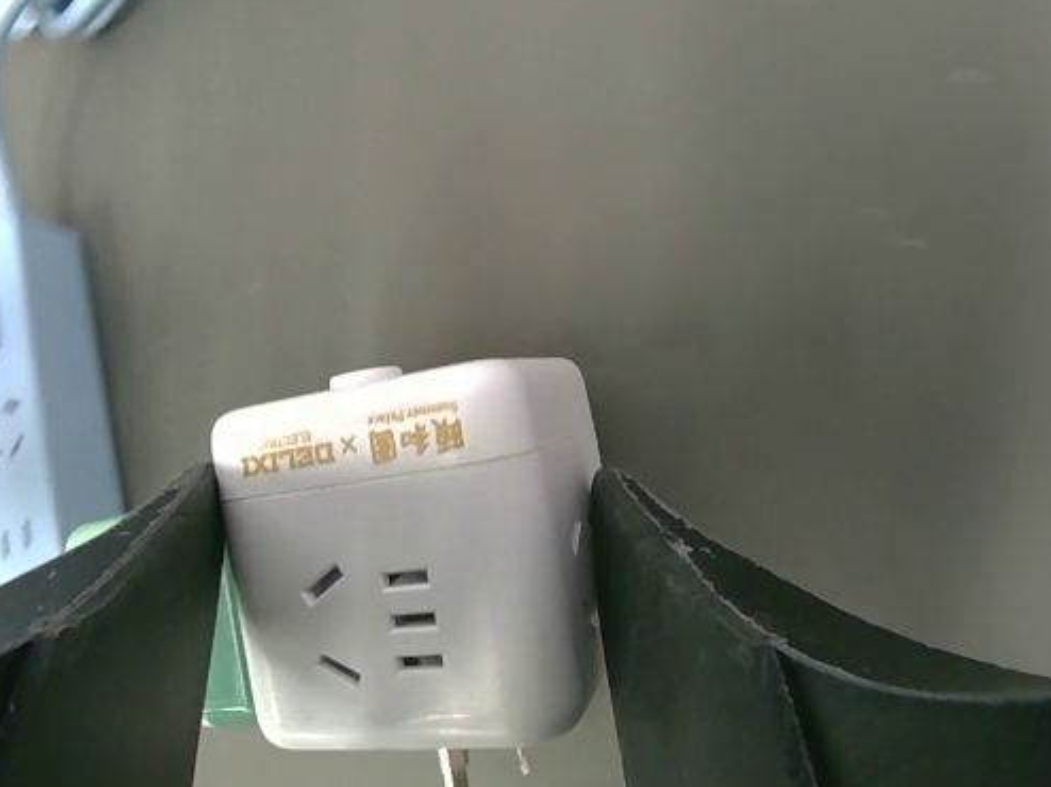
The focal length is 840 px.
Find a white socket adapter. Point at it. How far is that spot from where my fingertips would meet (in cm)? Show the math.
Where the fingertips would meet: pixel (415, 488), depth ~ 14.9 cm
White socket adapter: pixel (405, 511), depth ~ 12.4 cm
Ahead = object depth - fingertip depth = 12.4 - 14.9 = -2.5 cm
Right of the fingertips ~ -0.1 cm
Down from the fingertips ~ 0.0 cm
Distance = sqrt(ahead**2 + right**2 + down**2) = sqrt((-2.5)**2 + (-0.1)**2 + 0.0**2) = 2.5 cm
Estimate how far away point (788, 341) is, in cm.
15.3
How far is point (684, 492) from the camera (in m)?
0.163
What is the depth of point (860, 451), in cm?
14.5
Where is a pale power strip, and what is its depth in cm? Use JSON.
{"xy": [37, 415], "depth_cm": 25.9}
